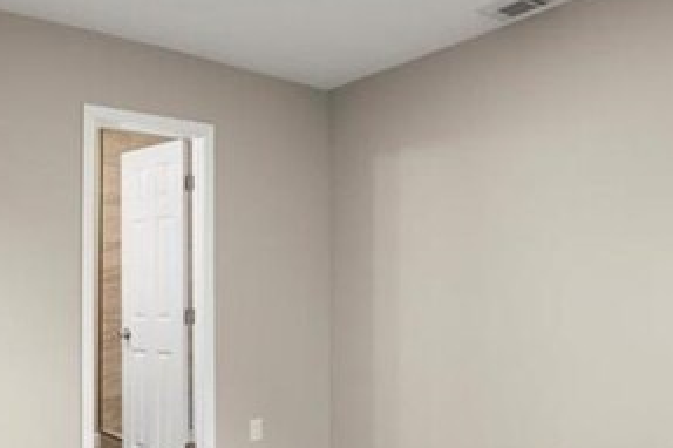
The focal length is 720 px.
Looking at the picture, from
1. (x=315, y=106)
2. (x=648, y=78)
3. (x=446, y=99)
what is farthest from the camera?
(x=315, y=106)

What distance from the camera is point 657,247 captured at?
3.01 metres

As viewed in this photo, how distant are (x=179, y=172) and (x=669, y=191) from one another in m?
2.62

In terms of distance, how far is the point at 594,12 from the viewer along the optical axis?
3325 mm

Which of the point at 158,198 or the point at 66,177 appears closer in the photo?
the point at 66,177

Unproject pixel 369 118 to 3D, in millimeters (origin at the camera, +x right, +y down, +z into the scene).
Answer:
(191, -624, 4475)

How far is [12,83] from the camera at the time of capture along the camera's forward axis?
3.44 meters

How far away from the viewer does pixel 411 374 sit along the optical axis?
4040 millimetres

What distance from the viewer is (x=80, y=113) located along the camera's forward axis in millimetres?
3646

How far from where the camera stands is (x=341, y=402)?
4475 millimetres

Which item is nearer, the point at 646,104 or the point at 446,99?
the point at 646,104

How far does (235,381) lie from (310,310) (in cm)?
69

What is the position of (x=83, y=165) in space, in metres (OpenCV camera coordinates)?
(-1.27, -0.29, 3.62)

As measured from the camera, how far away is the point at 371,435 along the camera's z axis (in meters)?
4.25

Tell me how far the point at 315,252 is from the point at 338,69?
3.66ft

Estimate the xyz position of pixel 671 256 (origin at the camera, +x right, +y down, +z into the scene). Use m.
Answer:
(1.35, 0.14, 2.96)

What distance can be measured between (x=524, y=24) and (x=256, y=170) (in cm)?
169

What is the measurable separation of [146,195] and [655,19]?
2.96m

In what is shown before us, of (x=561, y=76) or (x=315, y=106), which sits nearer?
(x=561, y=76)

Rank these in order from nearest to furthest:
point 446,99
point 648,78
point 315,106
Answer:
point 648,78 → point 446,99 → point 315,106

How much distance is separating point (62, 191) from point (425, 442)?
2322mm

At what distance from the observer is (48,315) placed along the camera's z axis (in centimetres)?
343

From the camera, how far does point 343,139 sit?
15.3ft
